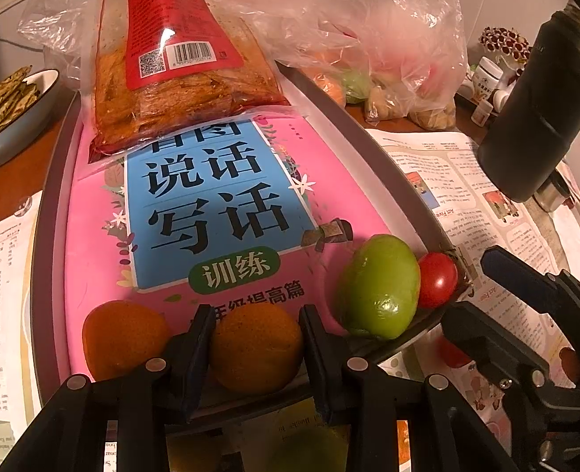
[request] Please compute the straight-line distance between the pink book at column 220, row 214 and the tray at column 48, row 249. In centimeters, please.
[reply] 11.1
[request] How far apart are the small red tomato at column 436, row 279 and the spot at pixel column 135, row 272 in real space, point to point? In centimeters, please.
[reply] 16.4
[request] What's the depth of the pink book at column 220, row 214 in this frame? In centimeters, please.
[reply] 16.4
